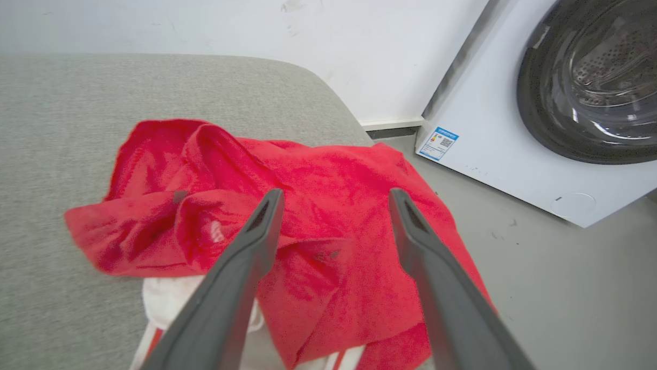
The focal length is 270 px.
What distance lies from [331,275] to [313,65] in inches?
21.21

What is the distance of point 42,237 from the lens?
14.0 centimetres

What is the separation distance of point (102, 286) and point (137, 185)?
0.182 feet

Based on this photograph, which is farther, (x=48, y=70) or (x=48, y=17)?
(x=48, y=17)

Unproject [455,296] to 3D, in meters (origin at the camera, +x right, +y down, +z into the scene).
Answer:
(0.032, 0.028, 0.065)

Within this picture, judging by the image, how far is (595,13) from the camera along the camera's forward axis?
461mm

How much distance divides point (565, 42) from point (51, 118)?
81.4 centimetres

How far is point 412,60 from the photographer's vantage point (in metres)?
0.666

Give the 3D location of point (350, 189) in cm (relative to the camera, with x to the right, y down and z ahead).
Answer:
(1.4, 0.3, 17.5)

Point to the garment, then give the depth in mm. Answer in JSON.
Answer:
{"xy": [323, 195], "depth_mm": 168}

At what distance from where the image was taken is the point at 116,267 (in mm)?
118

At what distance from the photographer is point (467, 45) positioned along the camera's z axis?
2.175 feet

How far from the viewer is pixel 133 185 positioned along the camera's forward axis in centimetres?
14.9

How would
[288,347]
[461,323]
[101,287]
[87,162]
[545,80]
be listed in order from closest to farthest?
1. [461,323]
2. [288,347]
3. [101,287]
4. [87,162]
5. [545,80]

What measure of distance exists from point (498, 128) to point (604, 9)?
30.9 cm

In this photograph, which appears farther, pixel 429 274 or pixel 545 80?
pixel 545 80

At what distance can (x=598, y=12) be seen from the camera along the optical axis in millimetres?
459

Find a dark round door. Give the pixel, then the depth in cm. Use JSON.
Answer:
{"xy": [604, 71], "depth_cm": 53.9}

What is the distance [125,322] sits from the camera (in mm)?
126

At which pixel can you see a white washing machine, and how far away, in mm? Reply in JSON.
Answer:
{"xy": [527, 151], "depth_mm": 700}
